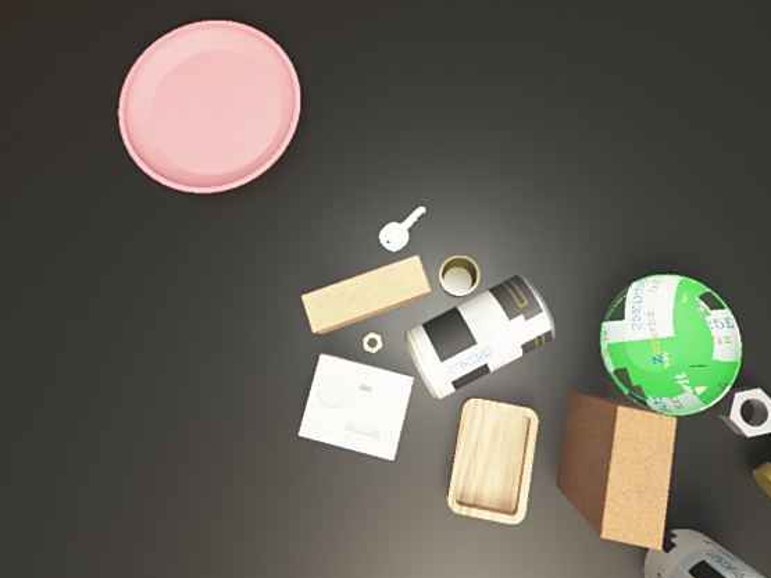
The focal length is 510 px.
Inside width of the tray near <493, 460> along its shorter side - 56 mm
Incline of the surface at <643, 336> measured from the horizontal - 0 degrees
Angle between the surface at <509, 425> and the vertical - 90 degrees
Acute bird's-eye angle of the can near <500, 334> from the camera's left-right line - 27 degrees
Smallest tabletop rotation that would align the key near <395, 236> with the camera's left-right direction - 44 degrees
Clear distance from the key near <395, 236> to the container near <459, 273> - 47 mm
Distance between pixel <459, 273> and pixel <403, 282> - 67 mm
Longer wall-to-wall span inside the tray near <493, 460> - 87 mm
